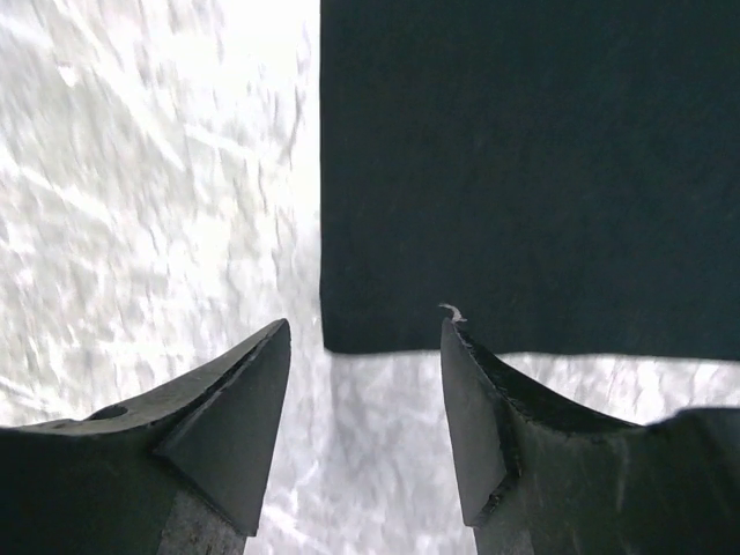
distance camera to the surface at (x=602, y=20) (centimetres) = 16.0
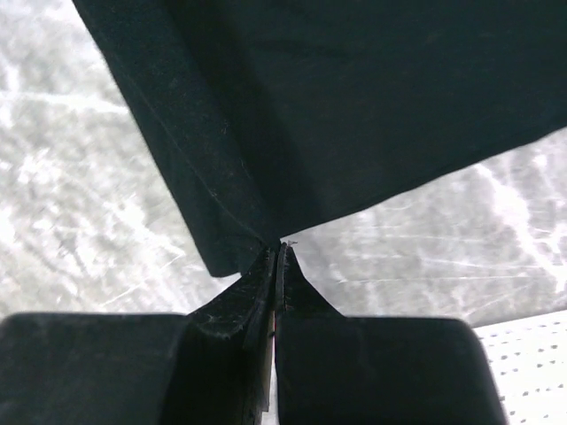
distance camera to the surface at (x=337, y=128) (centimetres) = 18.7
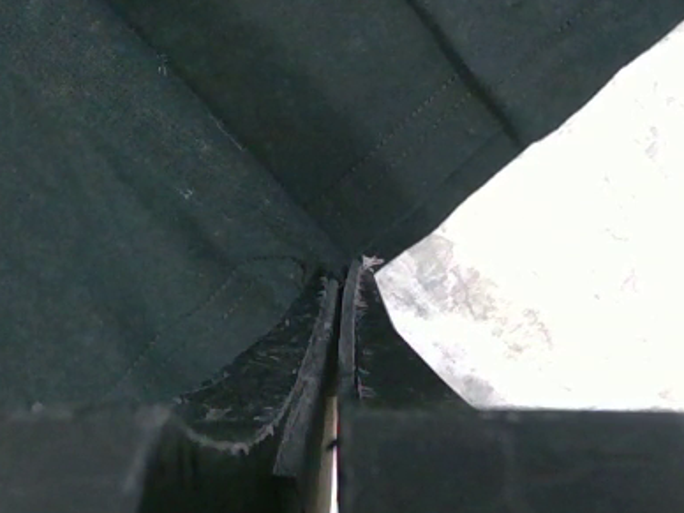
distance camera to the surface at (x=247, y=376) (centimetres) = 9.0
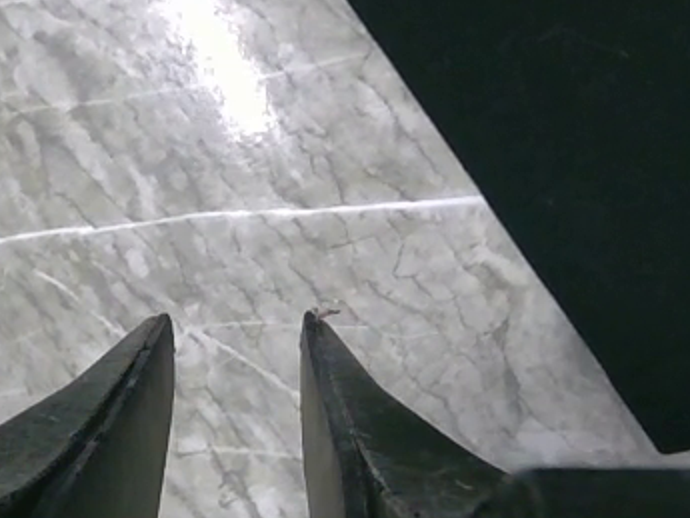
distance camera to the surface at (x=505, y=109) (centimetres) = 20.9
